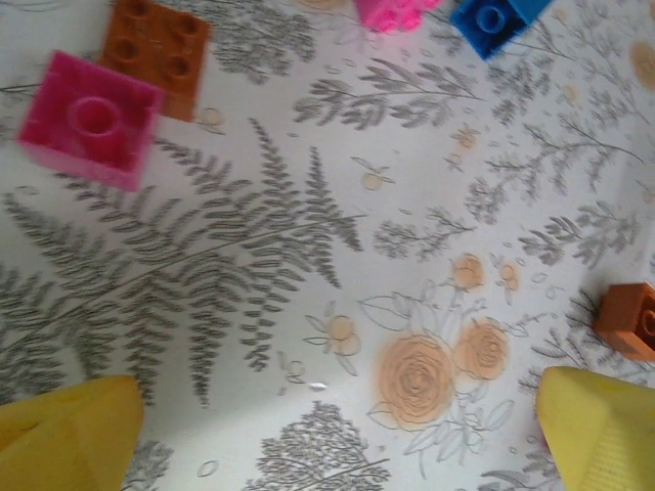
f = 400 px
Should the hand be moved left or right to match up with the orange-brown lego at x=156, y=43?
left

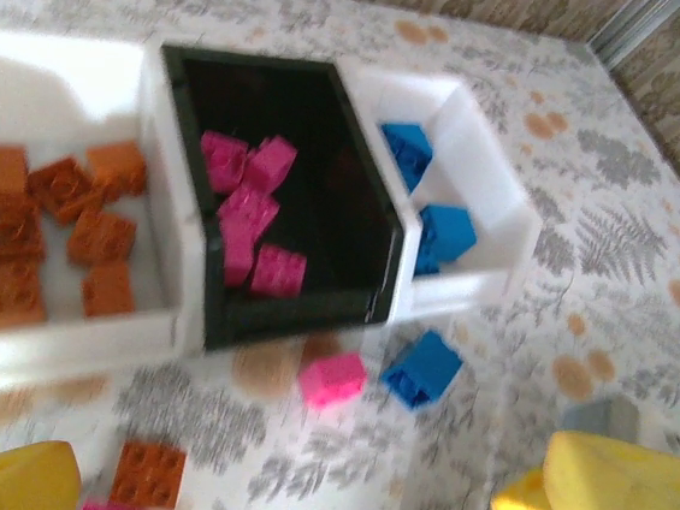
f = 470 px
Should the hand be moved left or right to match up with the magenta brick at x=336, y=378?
right

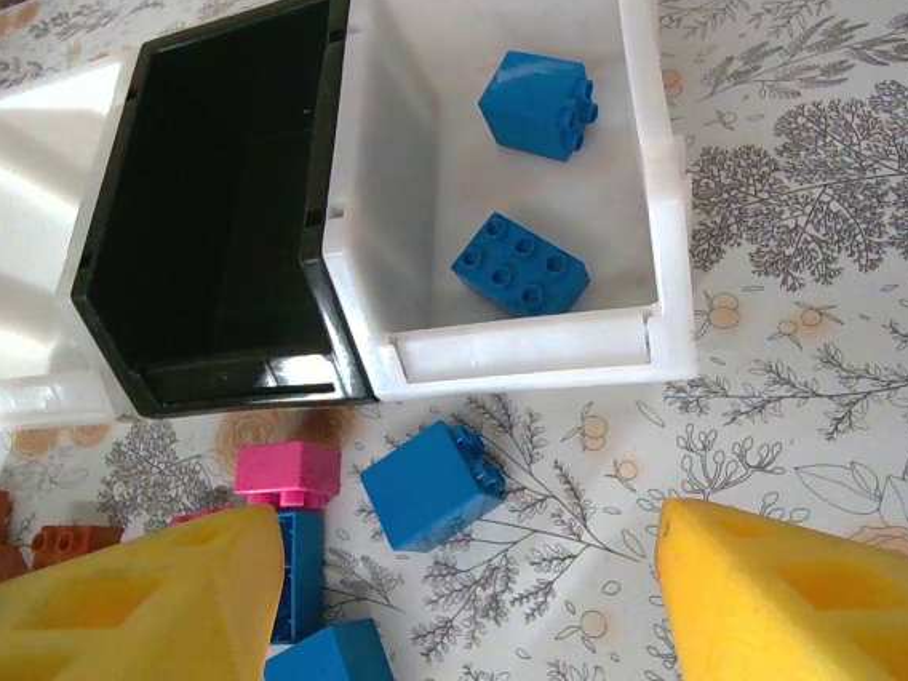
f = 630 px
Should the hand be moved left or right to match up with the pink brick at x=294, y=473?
left

